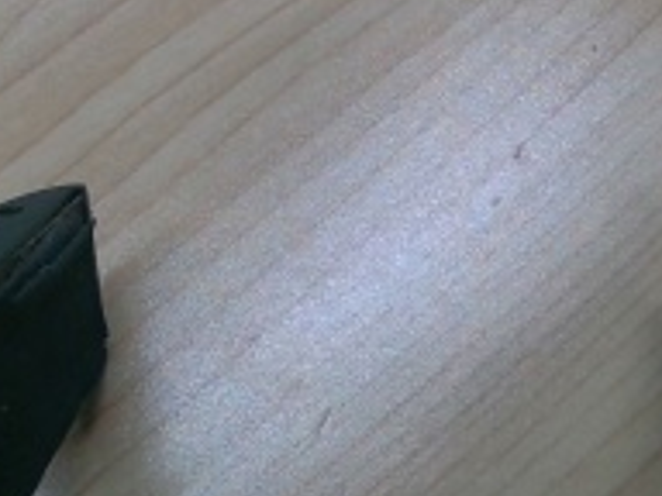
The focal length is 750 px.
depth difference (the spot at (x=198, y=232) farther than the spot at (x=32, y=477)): 32mm
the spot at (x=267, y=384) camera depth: 101mm
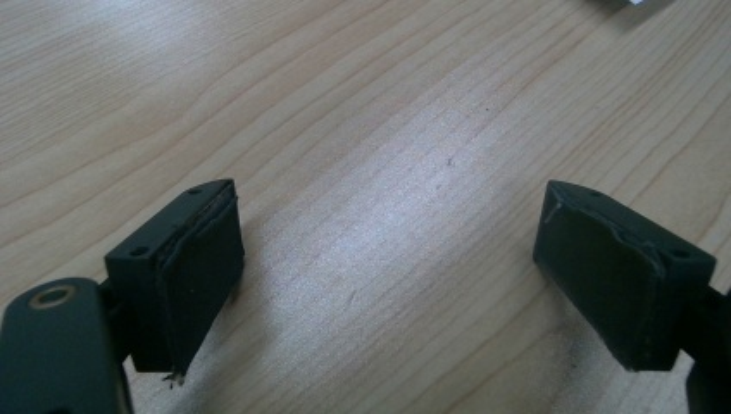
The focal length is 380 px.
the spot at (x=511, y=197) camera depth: 112mm
